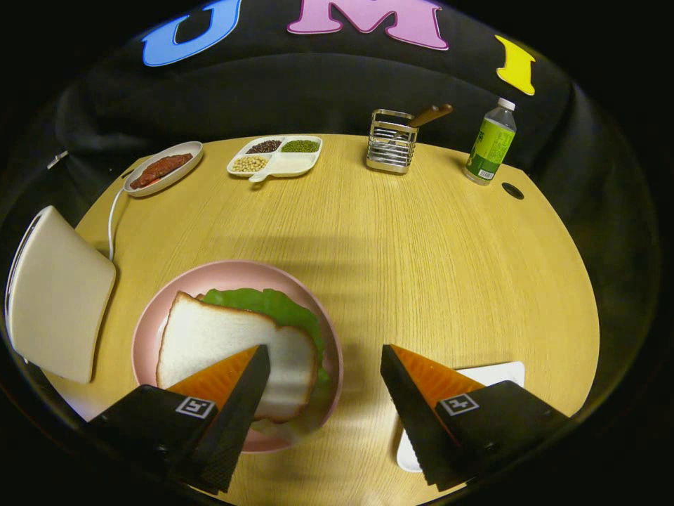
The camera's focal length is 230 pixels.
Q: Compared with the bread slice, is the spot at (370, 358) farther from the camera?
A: yes
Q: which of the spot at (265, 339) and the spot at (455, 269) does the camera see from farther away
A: the spot at (455, 269)
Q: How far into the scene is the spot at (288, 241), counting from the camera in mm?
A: 266 mm
